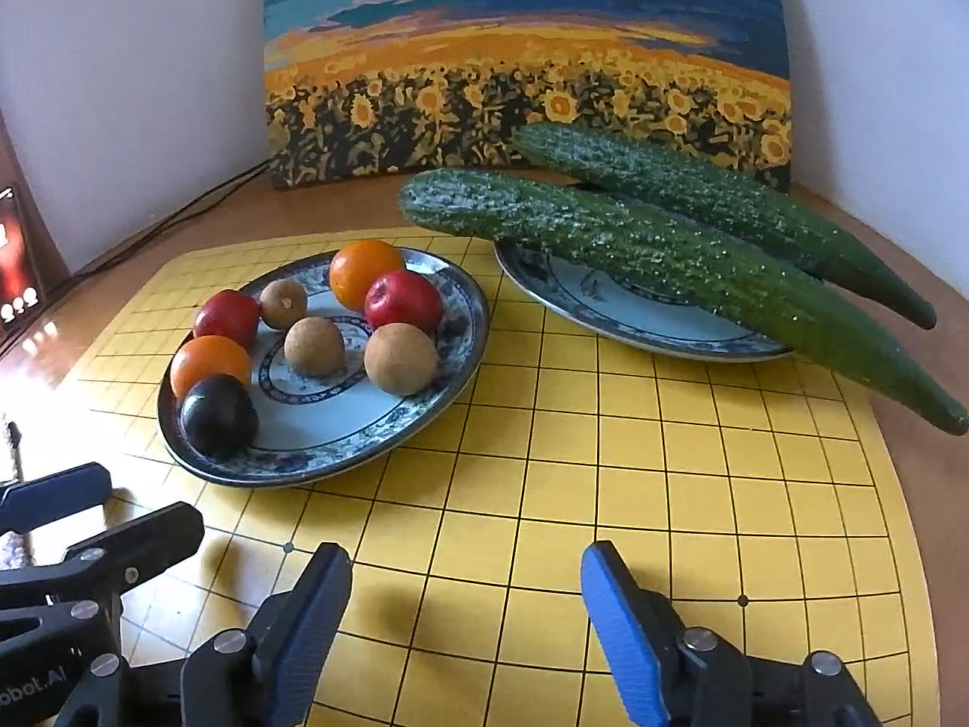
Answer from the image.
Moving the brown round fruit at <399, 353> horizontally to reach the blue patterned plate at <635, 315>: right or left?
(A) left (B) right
B
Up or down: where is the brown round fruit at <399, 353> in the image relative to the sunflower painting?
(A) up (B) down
B
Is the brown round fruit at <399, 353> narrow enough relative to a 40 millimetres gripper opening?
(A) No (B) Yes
B
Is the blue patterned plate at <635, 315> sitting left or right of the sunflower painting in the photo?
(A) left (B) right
B
